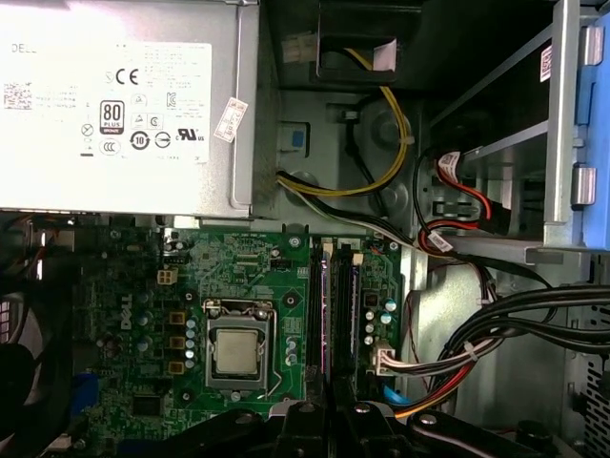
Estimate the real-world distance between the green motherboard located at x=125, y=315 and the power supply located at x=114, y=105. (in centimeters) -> 19.1 centimeters
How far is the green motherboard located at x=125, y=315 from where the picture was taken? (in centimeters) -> 27.9 centimeters
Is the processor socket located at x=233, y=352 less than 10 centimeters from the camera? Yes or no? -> No
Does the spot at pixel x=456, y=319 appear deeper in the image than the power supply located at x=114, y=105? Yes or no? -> Yes
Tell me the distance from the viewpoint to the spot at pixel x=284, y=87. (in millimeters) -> 283 millimeters
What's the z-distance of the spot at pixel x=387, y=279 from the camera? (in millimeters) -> 280 millimeters
